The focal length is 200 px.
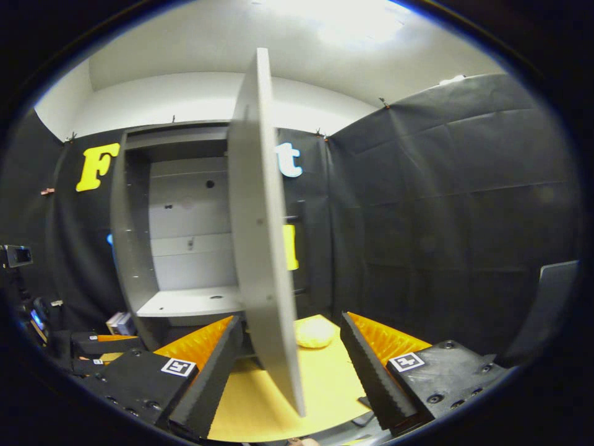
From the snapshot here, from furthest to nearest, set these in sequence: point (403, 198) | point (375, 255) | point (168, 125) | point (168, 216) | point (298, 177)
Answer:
point (298, 177)
point (375, 255)
point (403, 198)
point (168, 216)
point (168, 125)

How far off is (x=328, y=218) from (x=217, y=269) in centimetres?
78.5

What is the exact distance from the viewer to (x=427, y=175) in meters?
0.719

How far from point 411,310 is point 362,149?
1014mm

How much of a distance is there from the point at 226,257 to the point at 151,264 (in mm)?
299

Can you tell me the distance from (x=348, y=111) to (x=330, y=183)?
1300 mm

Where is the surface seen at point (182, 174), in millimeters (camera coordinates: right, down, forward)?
(-462, -228, 685)

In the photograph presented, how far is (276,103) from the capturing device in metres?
1.413

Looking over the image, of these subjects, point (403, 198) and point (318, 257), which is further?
point (318, 257)

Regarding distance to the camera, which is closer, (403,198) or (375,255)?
(403,198)

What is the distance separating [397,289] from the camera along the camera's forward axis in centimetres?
86.3

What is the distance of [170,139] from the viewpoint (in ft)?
1.596

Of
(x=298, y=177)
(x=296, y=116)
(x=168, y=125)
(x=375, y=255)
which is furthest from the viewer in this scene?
(x=296, y=116)

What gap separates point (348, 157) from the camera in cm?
113.2

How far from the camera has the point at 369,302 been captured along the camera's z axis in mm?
1009

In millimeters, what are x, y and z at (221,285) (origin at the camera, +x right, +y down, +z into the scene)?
(-279, 263, 660)

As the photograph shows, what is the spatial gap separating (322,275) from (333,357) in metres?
0.672

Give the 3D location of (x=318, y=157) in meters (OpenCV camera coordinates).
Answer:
(0.147, -0.498, 1.263)

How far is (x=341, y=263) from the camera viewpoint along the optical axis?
1194mm

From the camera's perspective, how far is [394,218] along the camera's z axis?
2.927 ft

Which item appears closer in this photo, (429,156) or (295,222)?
(429,156)

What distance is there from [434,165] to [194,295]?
1105 mm

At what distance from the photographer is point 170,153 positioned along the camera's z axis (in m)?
0.584
